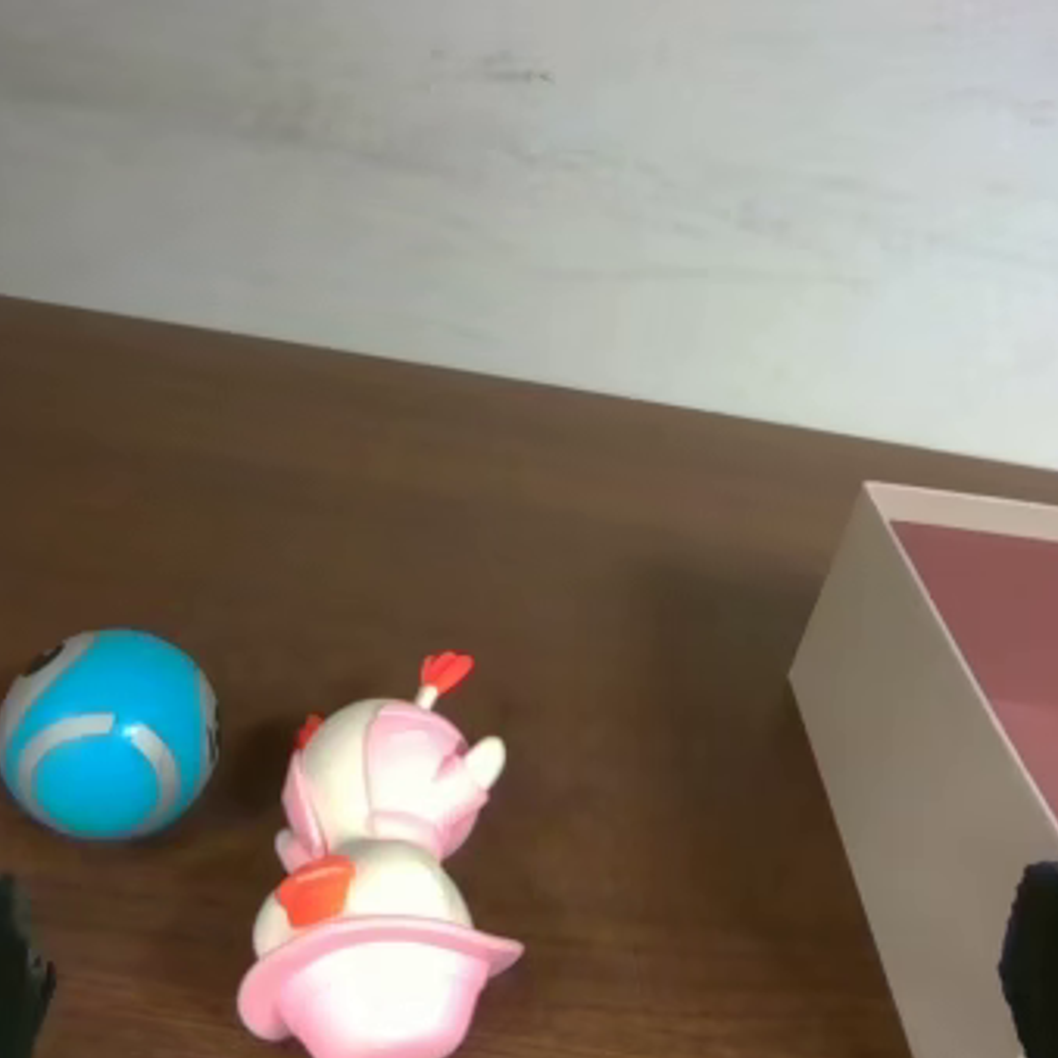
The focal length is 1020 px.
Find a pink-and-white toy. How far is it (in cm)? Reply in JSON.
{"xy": [376, 884], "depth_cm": 23.8}
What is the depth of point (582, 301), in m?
0.601
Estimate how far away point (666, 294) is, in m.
0.597
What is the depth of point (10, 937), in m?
0.092
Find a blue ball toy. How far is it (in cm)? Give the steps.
Location: (107, 734)
Endpoints: (106, 631), (106, 841)
Apparent size = 841 − 631 = 210 px
True size ≈ 5.6 cm
Depth = focal length × true size / apparent size = 1020 × 5.6 / 210 = 27.2 cm
